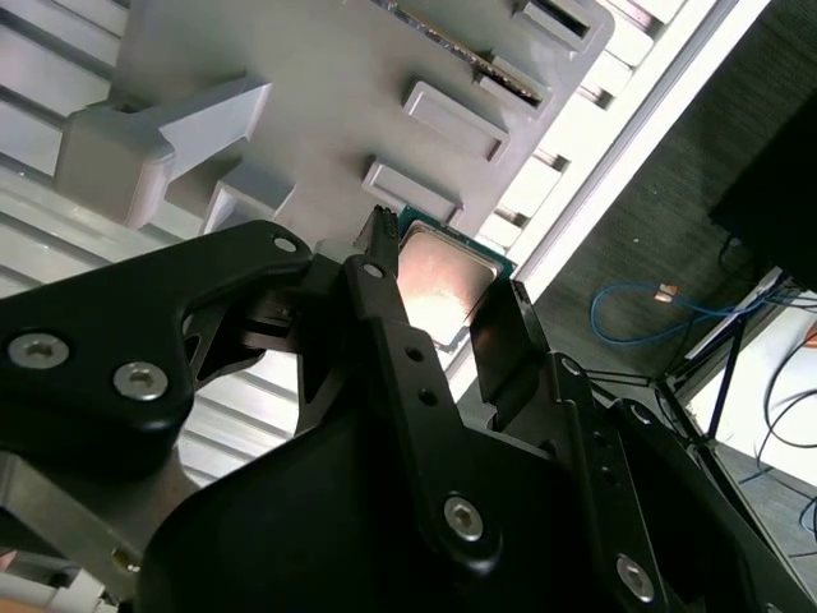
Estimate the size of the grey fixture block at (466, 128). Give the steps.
Real size: about 5.7 cm
Endpoints: (410, 94), (503, 151)
Apparent size = sqrt((503 - 410)^2 + (151 - 94)^2) = 109 px
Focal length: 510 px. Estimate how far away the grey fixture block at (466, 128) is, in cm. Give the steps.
Depth = focal length * real size / apparent size = 510 * 5.7 / 109 = 26.7 cm
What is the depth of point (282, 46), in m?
0.260
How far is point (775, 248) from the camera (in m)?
0.973
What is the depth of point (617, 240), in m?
1.223
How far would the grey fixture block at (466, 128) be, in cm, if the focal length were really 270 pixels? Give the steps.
Depth = focal length * real size / apparent size = 270 * 5.7 / 109 = 14.1 cm
